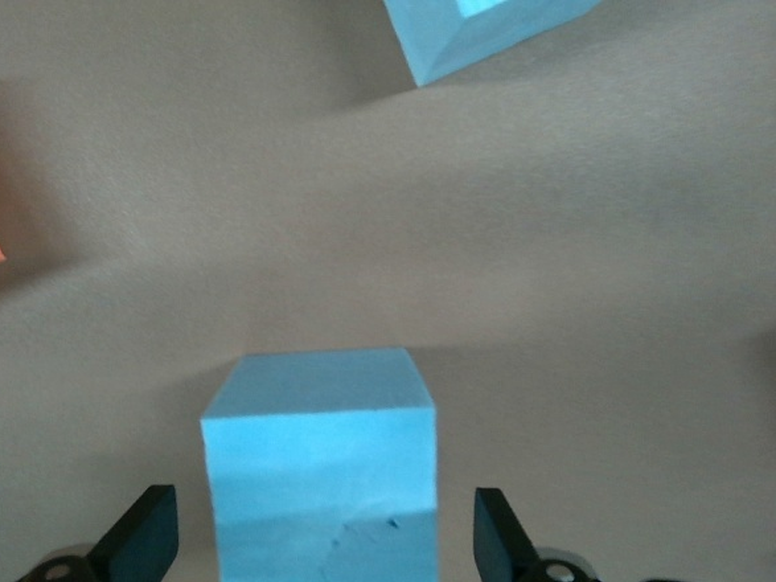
Which would be the incorrect pick if the instruction was 'take the one on the right in this view', the block @ 446,36 or the light blue matte foam cube @ 319,439?
Answer:
The light blue matte foam cube
Shifting my gaze from the block @ 446,36 to the light blue matte foam cube @ 319,439 in this shot, do my eyes move right or left?
Answer:
Left
Taking image rows numbered from the top, is the row of the block @ 446,36 minus the row of the light blue matte foam cube @ 319,439 negative or positive?
Answer:
Negative
